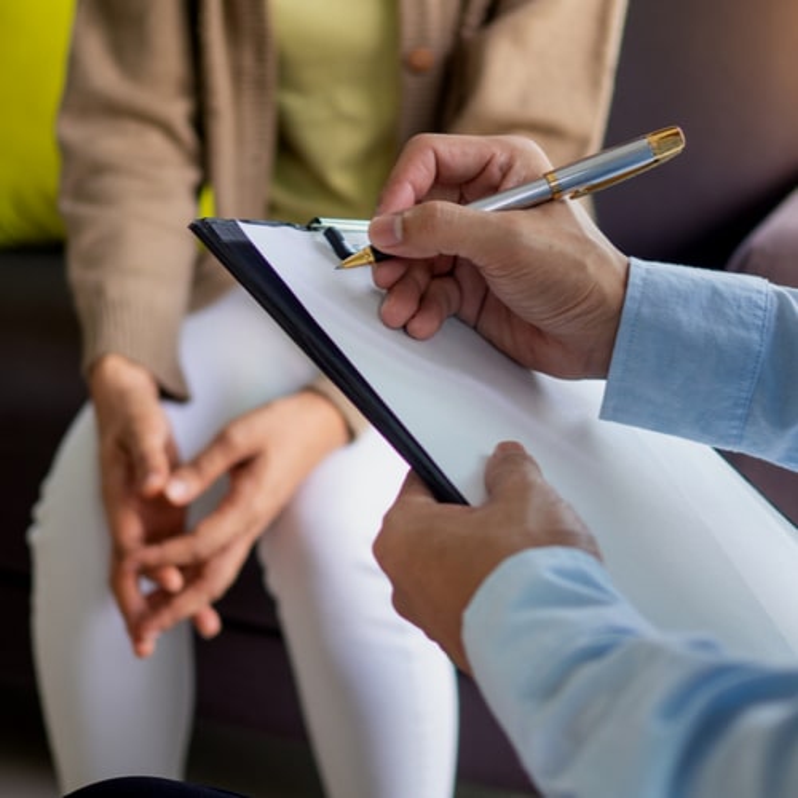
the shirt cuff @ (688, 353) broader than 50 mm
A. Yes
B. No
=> A
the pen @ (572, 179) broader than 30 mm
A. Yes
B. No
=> B
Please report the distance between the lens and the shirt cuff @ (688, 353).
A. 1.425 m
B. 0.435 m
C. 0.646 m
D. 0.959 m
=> C
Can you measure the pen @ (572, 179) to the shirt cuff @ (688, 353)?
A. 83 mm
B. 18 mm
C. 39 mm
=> A
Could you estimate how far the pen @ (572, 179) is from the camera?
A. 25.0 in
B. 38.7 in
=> A
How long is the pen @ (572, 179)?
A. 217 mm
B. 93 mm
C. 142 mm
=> C
